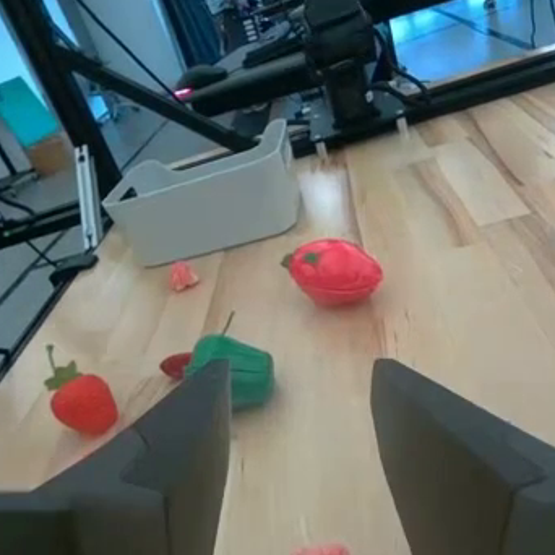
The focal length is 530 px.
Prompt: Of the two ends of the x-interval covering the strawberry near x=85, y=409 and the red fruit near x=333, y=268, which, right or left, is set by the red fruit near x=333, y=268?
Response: Right

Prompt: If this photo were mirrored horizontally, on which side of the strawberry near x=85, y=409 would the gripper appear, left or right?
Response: Left

